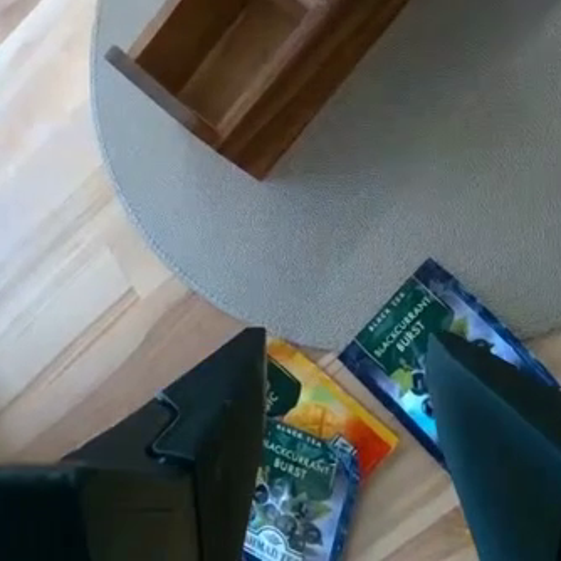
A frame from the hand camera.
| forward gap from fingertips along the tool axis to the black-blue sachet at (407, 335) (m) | 0.125 |
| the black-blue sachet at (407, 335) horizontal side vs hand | right |
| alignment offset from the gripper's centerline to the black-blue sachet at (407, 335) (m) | right 0.036 and down 0.060 |
